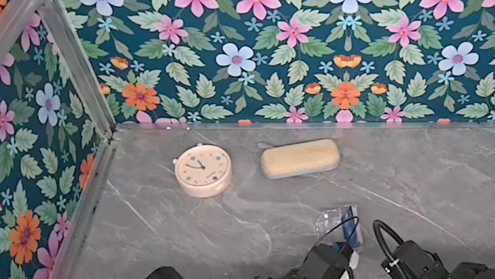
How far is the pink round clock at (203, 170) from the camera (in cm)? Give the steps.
Opposite edges: (175, 170), (231, 170)
Physical span ≈ 12.8 cm
Span in the image = 231 − 175 = 56 px
Focal length ≈ 500 px
Distance = focal length × physical span / span in the image = 500 × 12.8 / 56 = 114.3 cm
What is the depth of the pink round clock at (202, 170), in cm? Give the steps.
Opposite edges: (202, 142), (202, 198)
Physical span ≈ 13.3 cm
Span in the image = 198 − 142 = 56 px
Distance = focal length × physical span / span in the image = 500 × 13.3 / 56 = 118.8 cm
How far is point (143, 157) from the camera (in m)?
1.18
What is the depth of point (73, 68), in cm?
111.1
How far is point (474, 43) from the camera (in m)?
1.09
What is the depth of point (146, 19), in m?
1.04
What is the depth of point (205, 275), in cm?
98.8
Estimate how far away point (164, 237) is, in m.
1.04
